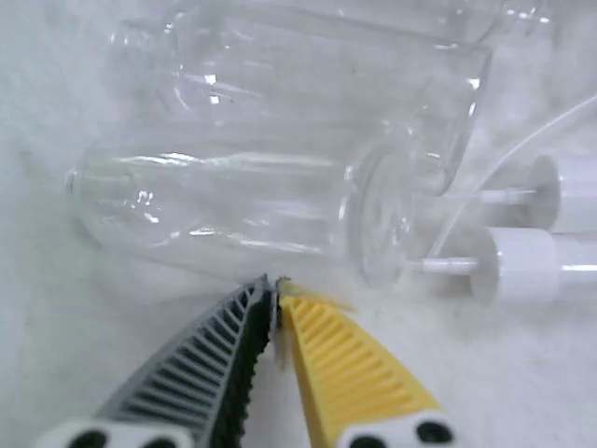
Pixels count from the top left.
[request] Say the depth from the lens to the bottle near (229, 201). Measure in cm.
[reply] 15.2cm or so.
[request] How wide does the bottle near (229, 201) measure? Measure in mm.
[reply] 59mm
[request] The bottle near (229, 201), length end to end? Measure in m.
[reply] around 0.132m
